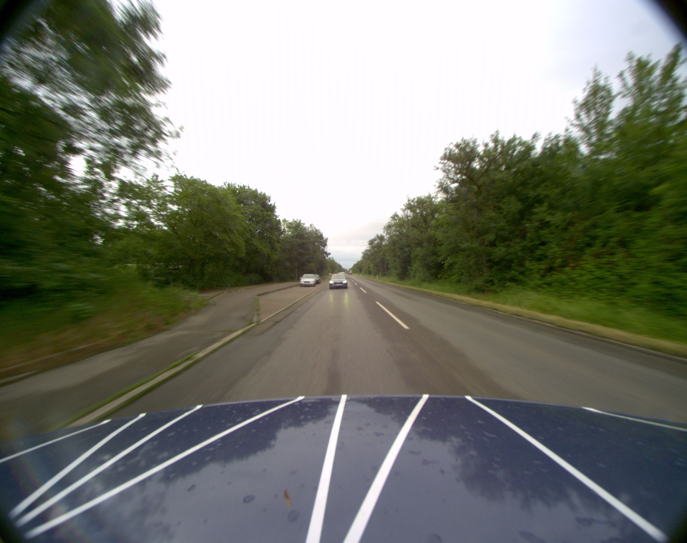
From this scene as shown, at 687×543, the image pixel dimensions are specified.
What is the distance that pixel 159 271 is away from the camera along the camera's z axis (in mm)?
21134

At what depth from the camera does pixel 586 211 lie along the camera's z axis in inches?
403

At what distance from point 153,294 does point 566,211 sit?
55.3 feet

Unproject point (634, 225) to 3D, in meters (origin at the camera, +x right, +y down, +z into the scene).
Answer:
(11.44, -1.92, 9.54)

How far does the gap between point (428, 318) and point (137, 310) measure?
9.03 meters

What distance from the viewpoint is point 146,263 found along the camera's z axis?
20306 mm

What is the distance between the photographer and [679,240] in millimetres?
7338

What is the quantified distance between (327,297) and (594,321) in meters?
12.7

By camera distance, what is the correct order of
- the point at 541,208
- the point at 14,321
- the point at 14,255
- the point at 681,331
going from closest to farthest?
the point at 14,321 → the point at 14,255 → the point at 681,331 → the point at 541,208

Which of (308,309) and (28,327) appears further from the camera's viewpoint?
(308,309)

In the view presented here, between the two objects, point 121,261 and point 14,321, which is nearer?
point 14,321

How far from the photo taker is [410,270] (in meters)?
33.6

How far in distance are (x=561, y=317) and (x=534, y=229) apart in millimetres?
6295

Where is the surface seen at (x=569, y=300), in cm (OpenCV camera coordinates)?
(928, 107, 997)

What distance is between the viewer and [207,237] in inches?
945

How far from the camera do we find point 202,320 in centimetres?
824

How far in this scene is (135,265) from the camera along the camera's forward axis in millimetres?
21785

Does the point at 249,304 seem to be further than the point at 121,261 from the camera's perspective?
No

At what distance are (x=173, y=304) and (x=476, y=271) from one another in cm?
1631

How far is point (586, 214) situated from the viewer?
34.8 ft

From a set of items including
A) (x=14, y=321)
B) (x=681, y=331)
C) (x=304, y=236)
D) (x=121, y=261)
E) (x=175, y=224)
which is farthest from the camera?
(x=304, y=236)

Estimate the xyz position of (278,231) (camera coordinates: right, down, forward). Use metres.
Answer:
(-11.61, -7.52, 42.38)

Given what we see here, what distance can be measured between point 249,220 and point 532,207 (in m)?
32.9
